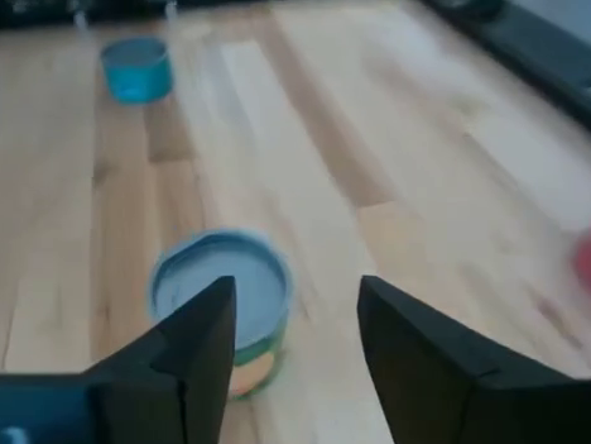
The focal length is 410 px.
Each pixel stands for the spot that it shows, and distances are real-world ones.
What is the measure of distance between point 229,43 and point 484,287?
0.370m

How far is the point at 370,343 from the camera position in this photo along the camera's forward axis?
0.096 m

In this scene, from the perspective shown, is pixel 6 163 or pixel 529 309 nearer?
pixel 529 309

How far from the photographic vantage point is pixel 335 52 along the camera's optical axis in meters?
0.455

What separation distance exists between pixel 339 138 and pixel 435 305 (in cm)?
16.5

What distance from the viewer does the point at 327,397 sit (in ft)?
0.680

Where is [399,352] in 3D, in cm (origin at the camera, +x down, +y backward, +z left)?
(2.6, -8.2, -2.0)

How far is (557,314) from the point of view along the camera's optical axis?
0.249m

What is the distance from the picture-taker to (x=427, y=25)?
50.8 cm

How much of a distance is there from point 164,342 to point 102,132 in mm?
327

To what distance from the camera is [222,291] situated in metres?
0.091

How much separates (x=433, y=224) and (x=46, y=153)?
1.015ft

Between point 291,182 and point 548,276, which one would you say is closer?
point 548,276

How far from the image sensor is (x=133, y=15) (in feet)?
1.607

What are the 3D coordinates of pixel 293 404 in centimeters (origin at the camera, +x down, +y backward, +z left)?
(9.1, -20.4, 0.1)

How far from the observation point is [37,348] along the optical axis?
21.1 centimetres

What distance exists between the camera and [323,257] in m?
0.266

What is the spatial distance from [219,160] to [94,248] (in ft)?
0.390

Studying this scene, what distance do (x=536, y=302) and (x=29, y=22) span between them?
23.26 inches

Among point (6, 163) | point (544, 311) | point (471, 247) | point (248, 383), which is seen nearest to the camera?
point (248, 383)

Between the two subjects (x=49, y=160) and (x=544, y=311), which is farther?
(x=49, y=160)

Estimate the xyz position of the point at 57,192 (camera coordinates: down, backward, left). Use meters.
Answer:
(-0.022, -0.290, 0.179)

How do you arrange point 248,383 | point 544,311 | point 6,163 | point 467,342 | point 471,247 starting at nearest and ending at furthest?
point 467,342 → point 248,383 → point 544,311 → point 471,247 → point 6,163
